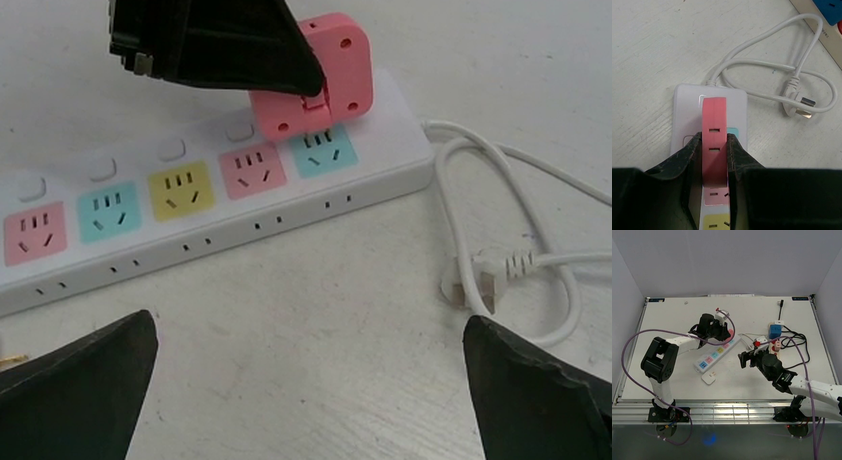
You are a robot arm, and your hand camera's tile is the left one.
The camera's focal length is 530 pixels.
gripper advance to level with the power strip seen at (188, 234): 0.12 m
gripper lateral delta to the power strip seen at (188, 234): 0.07 m to the left
